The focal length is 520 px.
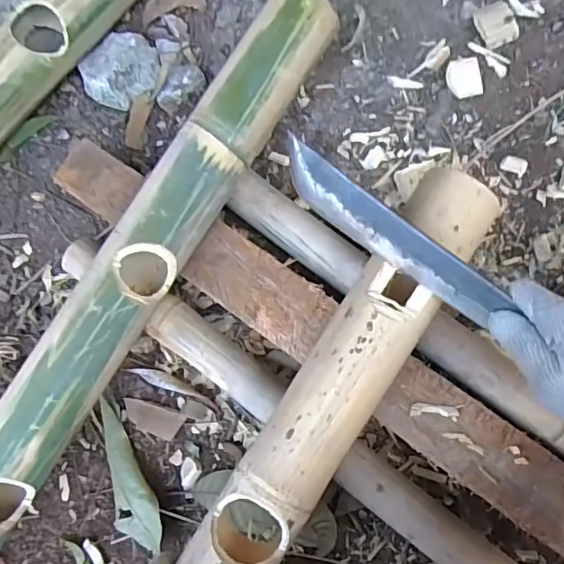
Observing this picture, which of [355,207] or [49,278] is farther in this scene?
[49,278]

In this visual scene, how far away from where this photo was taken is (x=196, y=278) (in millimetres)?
504

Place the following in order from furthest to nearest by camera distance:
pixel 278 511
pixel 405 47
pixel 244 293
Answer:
1. pixel 405 47
2. pixel 244 293
3. pixel 278 511

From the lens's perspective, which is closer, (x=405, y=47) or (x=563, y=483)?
(x=563, y=483)

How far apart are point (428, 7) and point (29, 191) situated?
477mm

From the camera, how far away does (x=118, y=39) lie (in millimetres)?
594

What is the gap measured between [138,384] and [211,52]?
14.89 inches

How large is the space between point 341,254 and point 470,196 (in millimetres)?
135

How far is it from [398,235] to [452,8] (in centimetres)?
30.2

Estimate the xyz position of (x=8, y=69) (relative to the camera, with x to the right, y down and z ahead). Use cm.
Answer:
(-26.8, -20.6, 54.1)

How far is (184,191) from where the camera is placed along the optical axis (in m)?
0.459

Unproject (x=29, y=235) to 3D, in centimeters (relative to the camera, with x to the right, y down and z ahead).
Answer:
(-28.3, -5.0, 60.3)

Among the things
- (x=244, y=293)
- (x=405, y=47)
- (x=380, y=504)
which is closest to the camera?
(x=380, y=504)

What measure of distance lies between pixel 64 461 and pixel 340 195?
397mm

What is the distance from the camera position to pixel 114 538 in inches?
20.11

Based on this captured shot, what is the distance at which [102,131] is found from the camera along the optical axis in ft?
2.008

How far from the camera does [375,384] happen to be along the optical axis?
1.326 feet

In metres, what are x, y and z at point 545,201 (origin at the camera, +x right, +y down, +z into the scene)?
(0.264, -0.079, 0.517)

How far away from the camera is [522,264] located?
1.686ft

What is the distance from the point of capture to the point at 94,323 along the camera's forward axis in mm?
441

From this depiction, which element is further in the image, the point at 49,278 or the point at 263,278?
the point at 49,278

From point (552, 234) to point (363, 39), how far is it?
0.927ft

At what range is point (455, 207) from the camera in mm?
415
